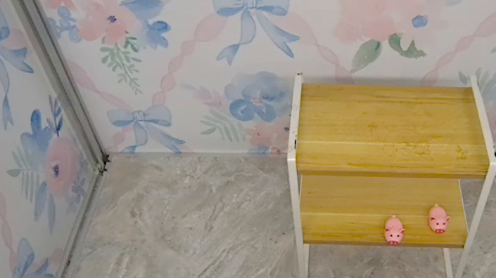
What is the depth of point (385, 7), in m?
0.979
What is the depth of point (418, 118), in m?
0.821
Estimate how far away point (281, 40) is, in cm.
103.5
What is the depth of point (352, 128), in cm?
80.6
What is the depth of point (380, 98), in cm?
84.9
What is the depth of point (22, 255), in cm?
95.6
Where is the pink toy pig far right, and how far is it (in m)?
(439, 217), 0.884 m
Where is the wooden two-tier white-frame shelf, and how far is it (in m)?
(376, 165), 0.759 m
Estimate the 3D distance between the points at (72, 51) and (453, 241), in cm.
81.7
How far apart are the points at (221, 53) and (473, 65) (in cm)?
51.2
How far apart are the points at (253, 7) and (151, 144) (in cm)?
43.6
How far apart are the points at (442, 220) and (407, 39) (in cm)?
38.6
